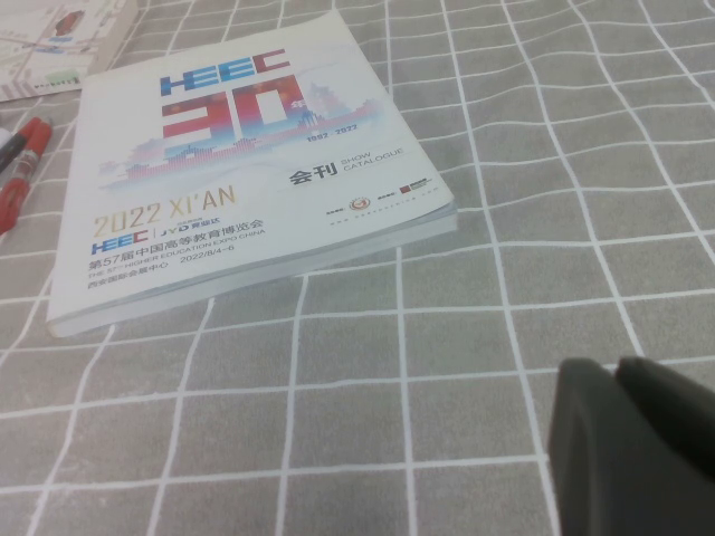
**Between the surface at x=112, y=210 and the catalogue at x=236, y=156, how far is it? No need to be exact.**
8cm

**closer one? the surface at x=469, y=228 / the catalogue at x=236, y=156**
The surface at x=469, y=228

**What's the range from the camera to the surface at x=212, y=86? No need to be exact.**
46cm

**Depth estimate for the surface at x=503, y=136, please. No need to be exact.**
39cm

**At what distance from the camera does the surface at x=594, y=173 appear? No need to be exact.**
35cm

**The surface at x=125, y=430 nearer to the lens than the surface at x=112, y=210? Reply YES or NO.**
YES

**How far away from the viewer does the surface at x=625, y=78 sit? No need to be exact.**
41cm

